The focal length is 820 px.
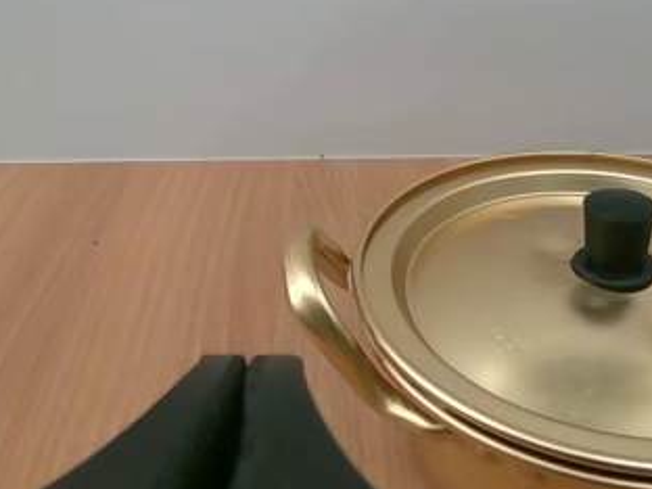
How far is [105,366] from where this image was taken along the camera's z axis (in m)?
0.35

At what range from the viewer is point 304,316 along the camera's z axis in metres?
0.25

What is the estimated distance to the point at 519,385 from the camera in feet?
0.76

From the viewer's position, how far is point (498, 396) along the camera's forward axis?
22.8cm

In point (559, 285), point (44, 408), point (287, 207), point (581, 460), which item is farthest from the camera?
point (287, 207)

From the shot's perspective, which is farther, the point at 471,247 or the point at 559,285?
the point at 471,247

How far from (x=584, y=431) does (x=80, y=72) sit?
375 mm

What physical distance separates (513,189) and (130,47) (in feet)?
0.85

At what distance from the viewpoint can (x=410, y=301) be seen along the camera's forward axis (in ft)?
0.90

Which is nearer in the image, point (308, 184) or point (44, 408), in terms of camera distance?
point (44, 408)

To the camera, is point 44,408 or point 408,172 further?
point 408,172

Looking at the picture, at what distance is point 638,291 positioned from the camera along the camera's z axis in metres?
0.26

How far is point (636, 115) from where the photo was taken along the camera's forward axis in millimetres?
489

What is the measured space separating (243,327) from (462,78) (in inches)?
8.34

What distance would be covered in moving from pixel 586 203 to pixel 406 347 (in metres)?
0.08

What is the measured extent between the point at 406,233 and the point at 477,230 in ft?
0.09

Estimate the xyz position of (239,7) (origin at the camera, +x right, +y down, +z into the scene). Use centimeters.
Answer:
(-4.9, -13.6, 45.7)

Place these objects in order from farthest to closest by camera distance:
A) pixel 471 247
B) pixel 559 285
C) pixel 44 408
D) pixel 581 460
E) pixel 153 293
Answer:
pixel 153 293 → pixel 44 408 → pixel 471 247 → pixel 559 285 → pixel 581 460

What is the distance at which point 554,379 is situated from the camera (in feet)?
0.76

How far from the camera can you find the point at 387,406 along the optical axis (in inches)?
9.75

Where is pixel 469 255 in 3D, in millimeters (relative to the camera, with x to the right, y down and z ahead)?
(51, 4, 291)

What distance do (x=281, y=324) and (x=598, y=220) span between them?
0.16 m

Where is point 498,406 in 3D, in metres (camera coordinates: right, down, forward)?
(0.047, 0.044, 0.224)
